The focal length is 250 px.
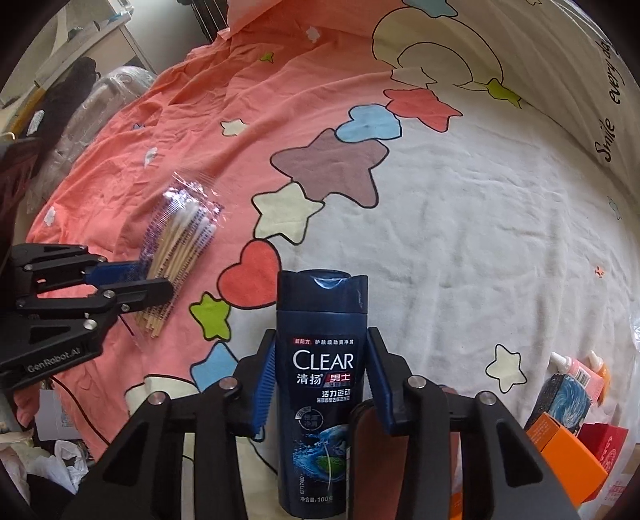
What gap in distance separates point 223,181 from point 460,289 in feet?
0.62

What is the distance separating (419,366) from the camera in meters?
0.12

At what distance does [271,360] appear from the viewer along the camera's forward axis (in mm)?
99

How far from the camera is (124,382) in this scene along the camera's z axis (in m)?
0.14

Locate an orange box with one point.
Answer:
(568, 452)

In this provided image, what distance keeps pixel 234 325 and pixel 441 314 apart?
12.6 centimetres

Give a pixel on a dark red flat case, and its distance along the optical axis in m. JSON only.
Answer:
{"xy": [380, 460], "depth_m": 0.078}

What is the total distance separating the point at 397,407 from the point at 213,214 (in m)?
0.15

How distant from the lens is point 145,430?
5.0cm

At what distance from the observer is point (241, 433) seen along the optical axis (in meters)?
0.06

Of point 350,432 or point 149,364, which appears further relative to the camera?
point 149,364

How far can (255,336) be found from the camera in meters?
0.14

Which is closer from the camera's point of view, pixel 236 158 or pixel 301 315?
pixel 301 315

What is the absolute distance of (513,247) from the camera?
5.14 inches

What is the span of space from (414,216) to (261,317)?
0.384 ft

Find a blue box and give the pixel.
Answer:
(560, 404)

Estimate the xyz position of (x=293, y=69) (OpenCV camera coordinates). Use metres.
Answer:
(-0.032, -0.242, 0.214)

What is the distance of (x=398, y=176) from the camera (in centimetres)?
16.1

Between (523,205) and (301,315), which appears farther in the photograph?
(523,205)

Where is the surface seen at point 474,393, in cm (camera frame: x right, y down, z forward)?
(8.9, 6.9, 10.9)

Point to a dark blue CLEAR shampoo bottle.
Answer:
(322, 380)
